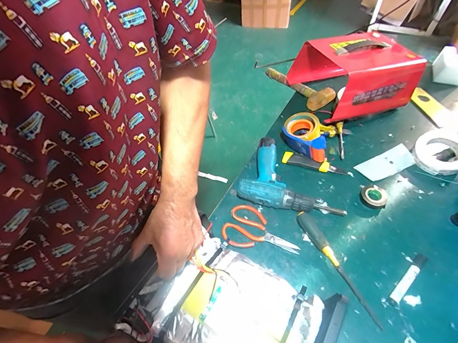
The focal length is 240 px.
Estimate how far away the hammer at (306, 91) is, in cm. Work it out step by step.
Edges: (265, 73), (335, 96)
Actual size across the line of sight ≈ 27.4 cm
Apparent size = √((335 - 265)² + (96 - 73)²) = 74 px
Distance from the camera = focal length · actual size / apparent size = 240 · 27.4 / 74 = 88.9 cm
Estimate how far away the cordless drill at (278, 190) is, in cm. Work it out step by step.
Edges: (263, 137), (340, 215)
Actual size across the line of sight ≈ 28.6 cm
Apparent size = √((340 - 263)² + (215 - 137)²) = 110 px
Distance from the camera = focal length · actual size / apparent size = 240 · 28.6 / 110 = 62.4 cm
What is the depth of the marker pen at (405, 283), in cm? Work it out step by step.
Edges: (423, 255), (391, 304)
Actual size across the line of sight ≈ 11.8 cm
Apparent size = √((423 - 391)² + (304 - 255)²) = 59 px
Distance from the camera = focal length · actual size / apparent size = 240 · 11.8 / 59 = 48.0 cm
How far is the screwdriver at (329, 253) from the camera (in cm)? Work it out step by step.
Edges: (297, 214), (381, 326)
Actual size across the line of sight ≈ 29.6 cm
Apparent size = √((381 - 297)² + (326 - 214)²) = 140 px
Distance from the camera = focal length · actual size / apparent size = 240 · 29.6 / 140 = 50.7 cm
